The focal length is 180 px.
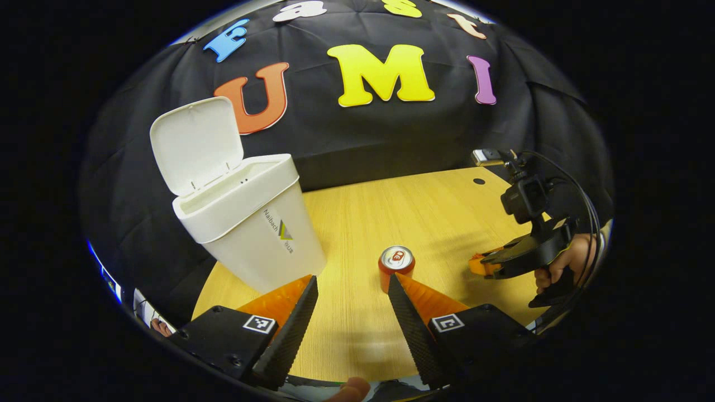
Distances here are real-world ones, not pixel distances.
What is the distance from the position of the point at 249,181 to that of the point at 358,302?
0.965ft

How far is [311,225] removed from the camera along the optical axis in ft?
1.061

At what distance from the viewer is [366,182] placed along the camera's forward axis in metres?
0.686

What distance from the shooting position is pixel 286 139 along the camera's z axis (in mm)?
510

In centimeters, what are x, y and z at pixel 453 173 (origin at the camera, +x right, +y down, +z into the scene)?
(40.4, -15.3, 65.3)

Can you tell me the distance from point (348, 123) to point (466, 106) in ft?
1.485

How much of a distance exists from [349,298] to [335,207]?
0.344m

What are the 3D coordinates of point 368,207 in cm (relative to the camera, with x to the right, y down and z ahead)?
(3.9, 0.4, 55.6)

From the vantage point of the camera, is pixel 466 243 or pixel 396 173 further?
pixel 396 173

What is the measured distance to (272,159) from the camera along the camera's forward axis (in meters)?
0.267

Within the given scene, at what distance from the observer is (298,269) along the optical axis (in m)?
0.300

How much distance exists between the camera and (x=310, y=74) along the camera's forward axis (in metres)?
0.398

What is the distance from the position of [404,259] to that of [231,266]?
0.814ft

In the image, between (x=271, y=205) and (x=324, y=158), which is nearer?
(x=271, y=205)

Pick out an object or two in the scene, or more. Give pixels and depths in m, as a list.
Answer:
- wooden table (357, 223): 0.501 m

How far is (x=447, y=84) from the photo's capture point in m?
0.433

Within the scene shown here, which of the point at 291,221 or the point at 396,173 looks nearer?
the point at 291,221

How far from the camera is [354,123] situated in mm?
511
